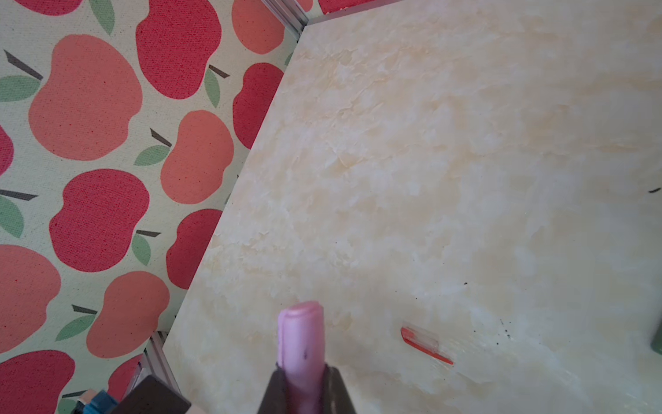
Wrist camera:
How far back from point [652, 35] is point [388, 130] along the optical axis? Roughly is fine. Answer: 135 millimeters
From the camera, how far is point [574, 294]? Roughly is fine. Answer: 244 millimeters
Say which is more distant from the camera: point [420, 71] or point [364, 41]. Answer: point [364, 41]
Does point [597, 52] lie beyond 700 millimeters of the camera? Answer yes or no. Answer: no
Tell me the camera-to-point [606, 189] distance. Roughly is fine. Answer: 255 millimeters
